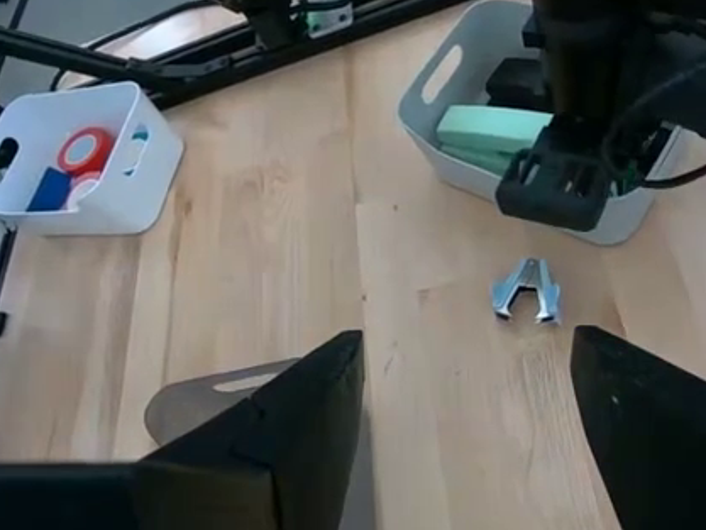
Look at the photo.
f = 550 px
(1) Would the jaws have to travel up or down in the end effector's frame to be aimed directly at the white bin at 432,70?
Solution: up
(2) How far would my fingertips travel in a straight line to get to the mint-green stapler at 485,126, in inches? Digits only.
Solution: 13.6
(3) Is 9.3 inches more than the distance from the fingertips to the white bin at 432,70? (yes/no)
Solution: No
